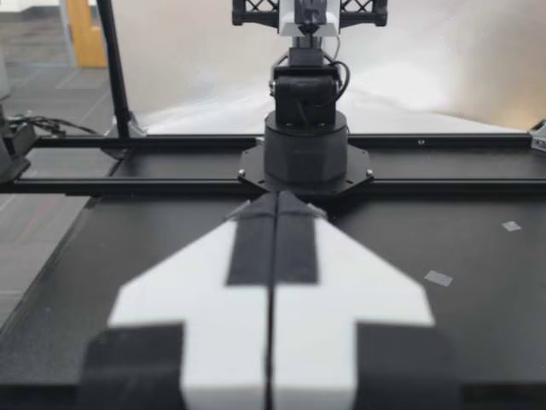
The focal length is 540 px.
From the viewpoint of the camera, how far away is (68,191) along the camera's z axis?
845mm

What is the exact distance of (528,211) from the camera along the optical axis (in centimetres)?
74.3

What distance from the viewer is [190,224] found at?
0.75m

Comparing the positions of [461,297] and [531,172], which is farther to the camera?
[531,172]

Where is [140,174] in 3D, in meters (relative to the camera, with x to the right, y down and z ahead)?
(-0.213, -0.062, 0.890)

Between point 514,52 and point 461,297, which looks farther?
point 514,52

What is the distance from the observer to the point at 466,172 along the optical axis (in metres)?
0.85

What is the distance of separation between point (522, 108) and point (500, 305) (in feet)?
1.80

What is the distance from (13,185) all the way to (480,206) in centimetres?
70.4

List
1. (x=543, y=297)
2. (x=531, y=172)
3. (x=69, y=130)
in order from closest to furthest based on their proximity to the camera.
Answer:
(x=543, y=297)
(x=531, y=172)
(x=69, y=130)

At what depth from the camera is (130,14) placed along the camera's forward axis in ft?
3.06

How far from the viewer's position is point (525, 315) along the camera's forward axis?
55.9cm

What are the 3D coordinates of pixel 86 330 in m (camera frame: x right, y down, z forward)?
(-0.190, 0.122, 0.560)

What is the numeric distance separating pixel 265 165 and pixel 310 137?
0.10 m

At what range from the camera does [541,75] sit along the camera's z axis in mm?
955

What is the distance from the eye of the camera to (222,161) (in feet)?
3.03

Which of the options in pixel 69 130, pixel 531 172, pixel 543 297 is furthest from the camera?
pixel 69 130

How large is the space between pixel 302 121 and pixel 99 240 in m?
0.31

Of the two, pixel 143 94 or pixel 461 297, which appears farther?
pixel 143 94

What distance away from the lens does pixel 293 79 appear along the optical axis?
0.69 meters

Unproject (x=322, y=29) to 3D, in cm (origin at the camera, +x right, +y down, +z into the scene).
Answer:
(5.9, -20.8, 61.9)

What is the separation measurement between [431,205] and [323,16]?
31.5 centimetres

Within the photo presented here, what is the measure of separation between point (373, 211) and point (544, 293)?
24.2cm
